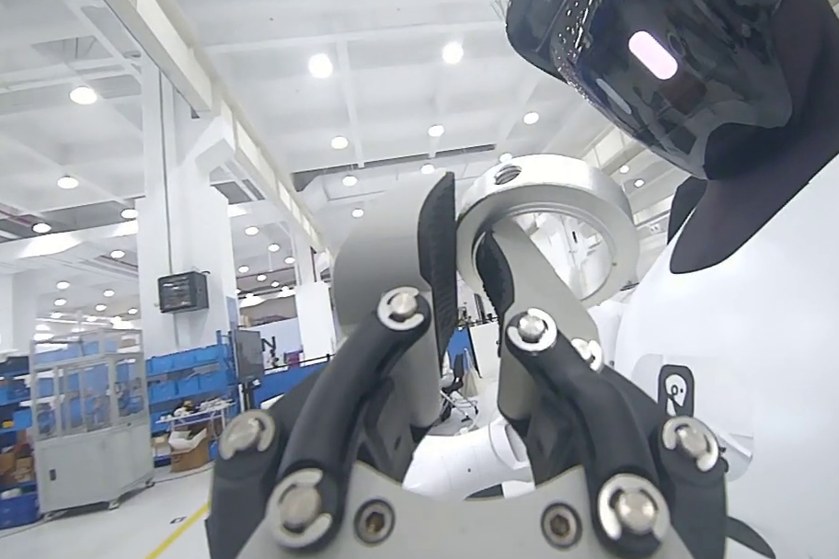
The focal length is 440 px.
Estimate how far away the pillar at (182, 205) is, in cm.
605.4
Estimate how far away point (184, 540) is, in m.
3.327
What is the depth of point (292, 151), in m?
8.181
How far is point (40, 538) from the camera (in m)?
3.824
